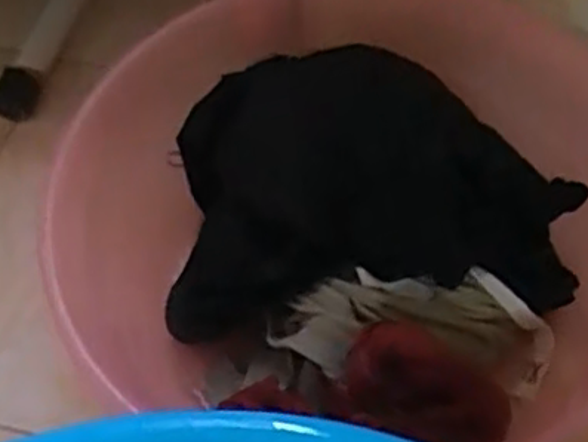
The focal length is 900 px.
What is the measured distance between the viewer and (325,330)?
51.7 cm

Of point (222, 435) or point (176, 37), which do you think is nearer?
point (222, 435)

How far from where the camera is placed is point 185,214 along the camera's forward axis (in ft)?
2.121

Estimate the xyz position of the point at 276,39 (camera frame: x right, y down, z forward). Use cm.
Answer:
(-1.2, -12.3, 60.8)

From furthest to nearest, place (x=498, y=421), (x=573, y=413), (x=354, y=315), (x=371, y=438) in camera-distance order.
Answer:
(x=354, y=315)
(x=498, y=421)
(x=573, y=413)
(x=371, y=438)

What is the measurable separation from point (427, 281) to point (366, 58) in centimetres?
15.3

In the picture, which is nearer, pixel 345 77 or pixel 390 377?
pixel 390 377

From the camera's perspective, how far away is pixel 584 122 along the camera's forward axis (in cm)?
66.1

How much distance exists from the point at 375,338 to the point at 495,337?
106mm

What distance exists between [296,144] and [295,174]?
0.019m

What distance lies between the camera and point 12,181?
2.272ft

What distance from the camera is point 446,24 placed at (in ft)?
2.068

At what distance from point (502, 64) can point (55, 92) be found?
36.3cm

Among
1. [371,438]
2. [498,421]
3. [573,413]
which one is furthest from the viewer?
[498,421]

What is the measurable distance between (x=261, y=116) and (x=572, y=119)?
24.1 centimetres

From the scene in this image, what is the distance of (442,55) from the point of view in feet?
2.113

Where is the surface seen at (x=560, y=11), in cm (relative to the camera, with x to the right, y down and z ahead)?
(18.8, -14.8, 62.5)

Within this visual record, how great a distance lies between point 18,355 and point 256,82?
0.236 meters

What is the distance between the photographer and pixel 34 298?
2.055 ft

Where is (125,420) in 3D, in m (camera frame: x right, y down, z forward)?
(-0.071, 0.084, 0.386)

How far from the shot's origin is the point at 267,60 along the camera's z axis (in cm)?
61.4

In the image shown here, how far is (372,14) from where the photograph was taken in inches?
24.29

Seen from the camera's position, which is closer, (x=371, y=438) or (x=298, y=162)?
(x=371, y=438)
